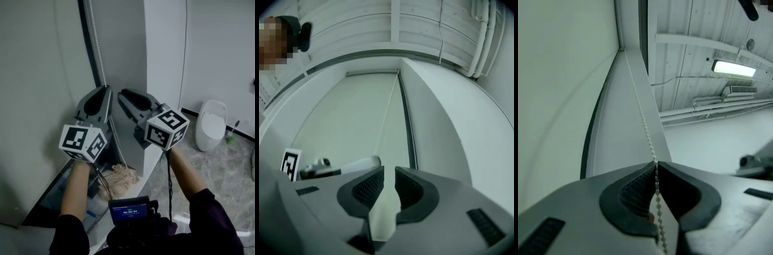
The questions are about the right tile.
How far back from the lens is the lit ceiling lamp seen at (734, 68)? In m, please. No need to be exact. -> ~1.04 metres
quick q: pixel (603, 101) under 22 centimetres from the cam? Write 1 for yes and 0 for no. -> 0
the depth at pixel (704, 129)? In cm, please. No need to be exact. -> ~207 centimetres
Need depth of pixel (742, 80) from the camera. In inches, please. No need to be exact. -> ~62 inches
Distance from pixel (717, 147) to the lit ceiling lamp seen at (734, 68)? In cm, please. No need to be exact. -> ~165 centimetres
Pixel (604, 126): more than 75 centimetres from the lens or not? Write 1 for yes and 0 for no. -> 0
